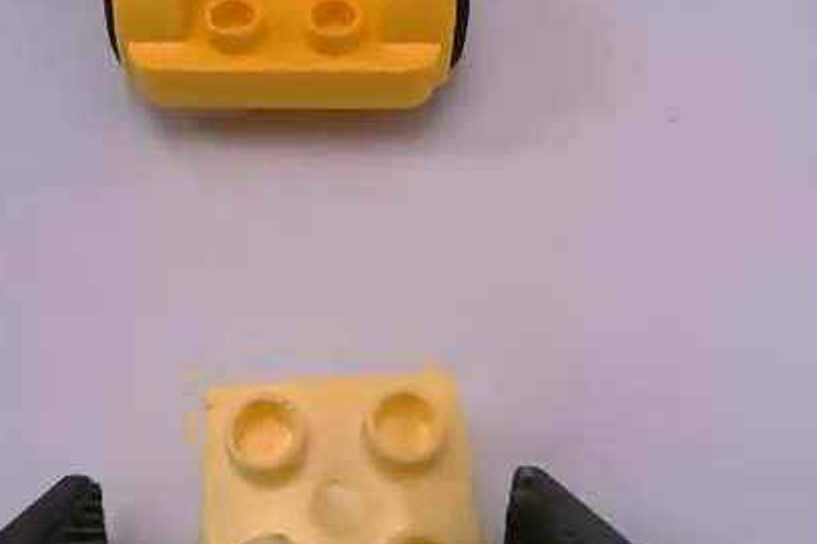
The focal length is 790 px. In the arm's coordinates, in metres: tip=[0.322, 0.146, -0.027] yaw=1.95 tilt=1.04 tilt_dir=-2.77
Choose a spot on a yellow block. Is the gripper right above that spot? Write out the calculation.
Yellow block: at (342, 540)
Going straight down, the gripper lands at: (303, 516)
Offset right in the picture ≈ 0.004 m
Offset up in the picture ≈ -0.004 m
Picture right, in the arm's axes = (cos(yaw), sin(yaw)) = (cos(1.95), sin(1.95)) = (-0.370, 0.929)
Picture up, in the arm's axes = (-sin(yaw), cos(yaw)) = (-0.929, -0.370)
Move = offset right × picture right + offset up × picture up = 0.004 × (-0.370, 0.929) + (-0.004) × (-0.929, -0.370) = (0.002, 0.005) m
Target = tip + move = (0.322, 0.146) + (0.002, 0.005) = (0.324, 0.151) m
Distance to move = √(0.002² + 0.005²) = 0.005 m
Lined up (within 0.02 m)? 0.005 < 0.02, so yes
